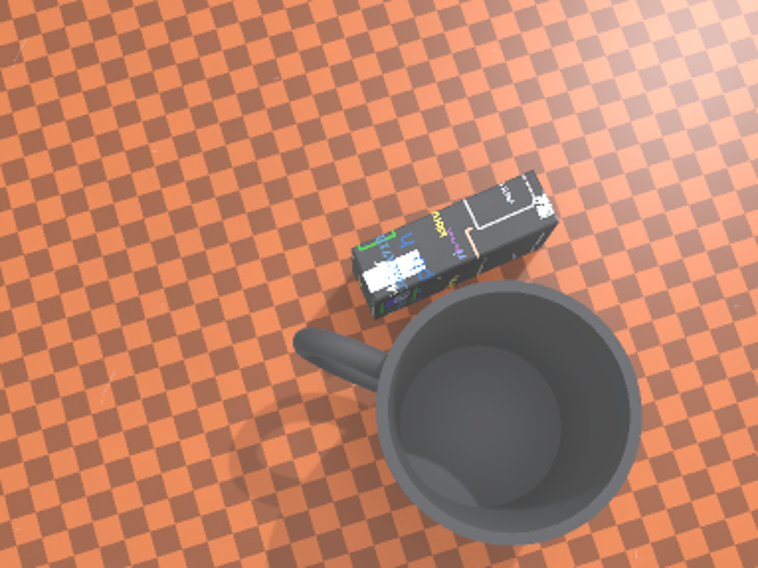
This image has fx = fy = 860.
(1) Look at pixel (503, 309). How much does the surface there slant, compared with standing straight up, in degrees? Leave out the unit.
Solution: 3
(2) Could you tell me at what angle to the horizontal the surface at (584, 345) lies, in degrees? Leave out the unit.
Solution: 87
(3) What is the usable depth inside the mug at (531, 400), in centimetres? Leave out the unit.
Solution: 7.4
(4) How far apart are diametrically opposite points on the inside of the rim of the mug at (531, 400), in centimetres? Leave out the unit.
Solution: 8.0
